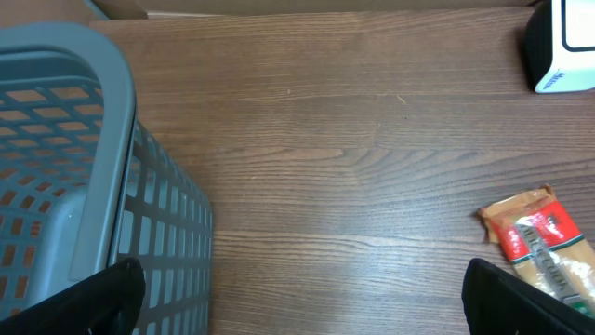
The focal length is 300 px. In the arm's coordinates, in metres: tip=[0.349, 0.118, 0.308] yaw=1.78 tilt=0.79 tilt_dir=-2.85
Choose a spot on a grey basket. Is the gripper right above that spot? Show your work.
Grey basket: at (102, 203)
Going straight down, the gripper lands at: (317, 274)
Error right in the picture ≈ -0.101 m
Error up in the picture ≈ 0.032 m
Picture right, in the arm's axes = (cos(yaw), sin(yaw)) = (cos(1.78), sin(1.78)) = (-0.208, 0.978)
Picture up, in the arm's axes = (-sin(yaw), cos(yaw)) = (-0.978, -0.208)
Move = error right * picture right + error up * picture up = -0.101 * (-0.208, 0.978) + 0.032 * (-0.978, -0.208) = (-0.010, -0.105) m
New position = tip + move = (0.349, 0.118) + (-0.010, -0.105) = (0.339, 0.013) m
Length of the move = sqrt((-0.010)^2 + (-0.105)^2) = 0.105 m
Lined up (within 0.02 m)? 0.105 >= 0.02, so no
